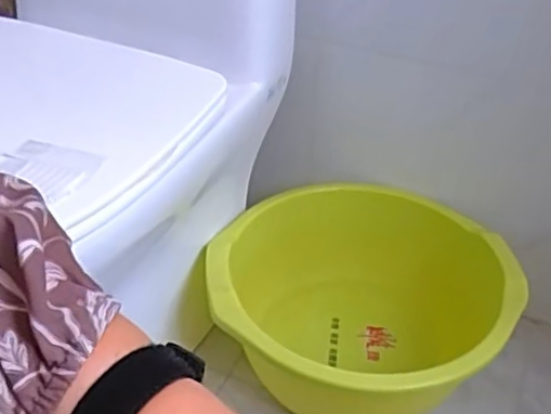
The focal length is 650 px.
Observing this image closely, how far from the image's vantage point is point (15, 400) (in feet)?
0.79

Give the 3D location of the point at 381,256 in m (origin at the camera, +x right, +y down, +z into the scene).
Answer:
(0.168, 0.078, 1.027)

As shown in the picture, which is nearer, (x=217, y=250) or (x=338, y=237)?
(x=217, y=250)

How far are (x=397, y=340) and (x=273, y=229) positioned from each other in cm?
26.3

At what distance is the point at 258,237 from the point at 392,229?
0.21 meters

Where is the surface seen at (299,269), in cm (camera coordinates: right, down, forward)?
(3.9, 10.0, 104.4)

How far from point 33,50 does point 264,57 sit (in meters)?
0.29

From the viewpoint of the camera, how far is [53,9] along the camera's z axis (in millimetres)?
965

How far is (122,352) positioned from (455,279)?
80.3cm

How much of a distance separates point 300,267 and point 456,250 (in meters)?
0.24

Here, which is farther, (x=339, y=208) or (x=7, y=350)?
(x=339, y=208)

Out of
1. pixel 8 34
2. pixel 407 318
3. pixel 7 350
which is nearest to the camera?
pixel 7 350

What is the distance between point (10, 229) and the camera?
0.25 metres

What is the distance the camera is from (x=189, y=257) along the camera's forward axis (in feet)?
2.92

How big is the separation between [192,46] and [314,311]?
43.9cm

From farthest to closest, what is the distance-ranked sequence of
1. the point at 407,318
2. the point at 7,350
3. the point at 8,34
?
the point at 407,318, the point at 8,34, the point at 7,350

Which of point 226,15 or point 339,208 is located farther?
point 339,208

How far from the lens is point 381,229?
40.28 inches

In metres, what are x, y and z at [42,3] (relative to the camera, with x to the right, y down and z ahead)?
(-0.333, -0.291, 0.967)

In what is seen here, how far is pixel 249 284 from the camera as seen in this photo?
1.04 m

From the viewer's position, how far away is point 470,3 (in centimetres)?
114.2

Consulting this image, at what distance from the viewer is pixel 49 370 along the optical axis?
9.54 inches

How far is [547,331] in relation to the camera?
105.8cm
